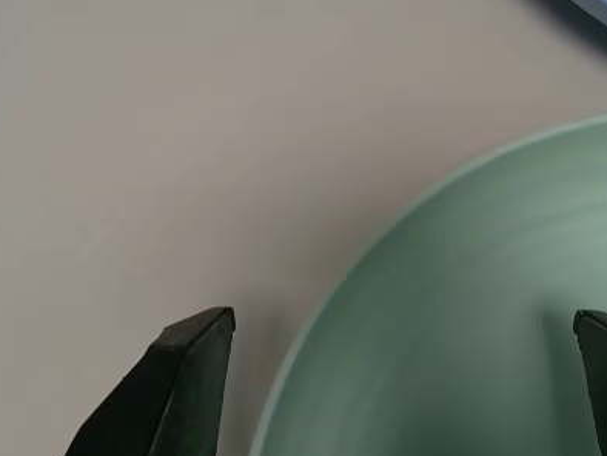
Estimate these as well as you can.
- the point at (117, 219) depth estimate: 18.1 cm
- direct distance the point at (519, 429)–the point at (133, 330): 10.4 cm
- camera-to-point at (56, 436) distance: 16.1 cm
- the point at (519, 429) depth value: 13.4 cm
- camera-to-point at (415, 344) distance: 14.0 cm
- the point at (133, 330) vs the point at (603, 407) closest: The point at (603, 407)
